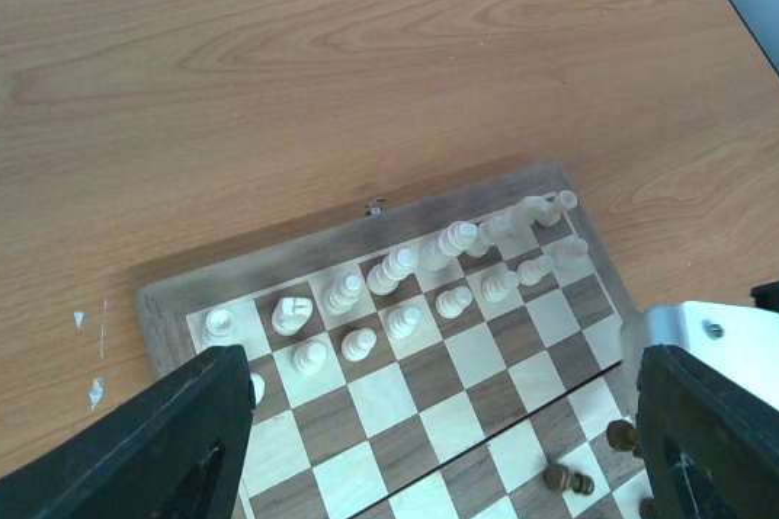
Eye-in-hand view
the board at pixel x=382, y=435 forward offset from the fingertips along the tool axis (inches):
5.5
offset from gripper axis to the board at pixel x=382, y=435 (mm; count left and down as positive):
[32, 176]
